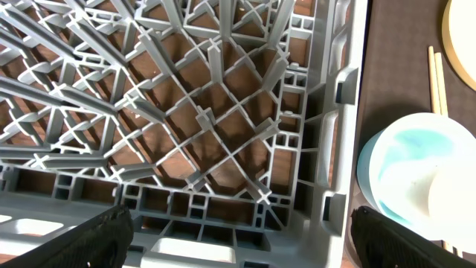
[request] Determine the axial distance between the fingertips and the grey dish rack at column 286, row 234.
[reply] 10.2 cm
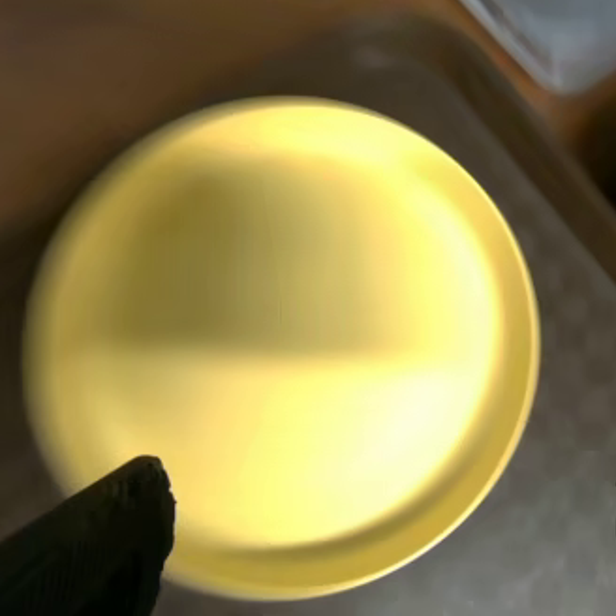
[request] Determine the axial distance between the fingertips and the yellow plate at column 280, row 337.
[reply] 13.9 cm
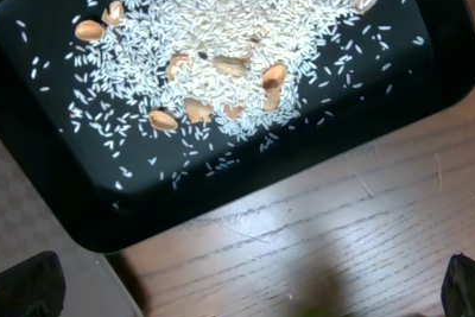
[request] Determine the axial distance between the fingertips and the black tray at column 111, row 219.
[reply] 16.4 cm
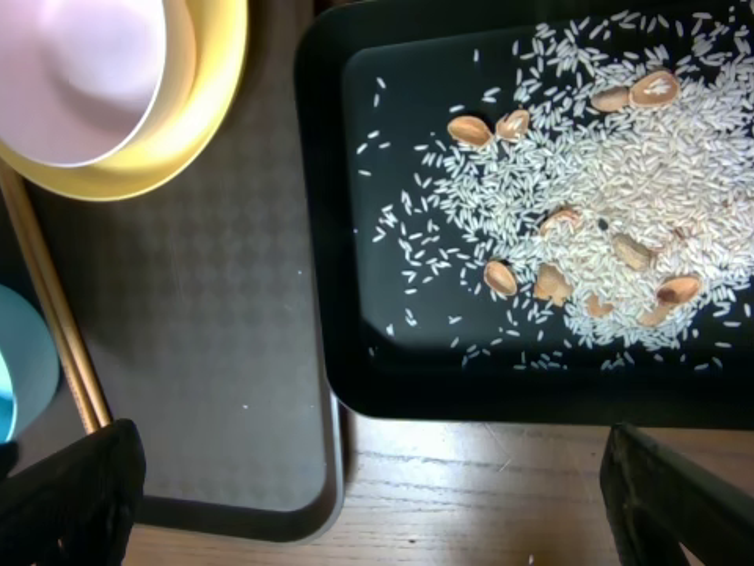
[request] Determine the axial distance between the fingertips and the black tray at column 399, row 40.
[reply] 19.5 cm
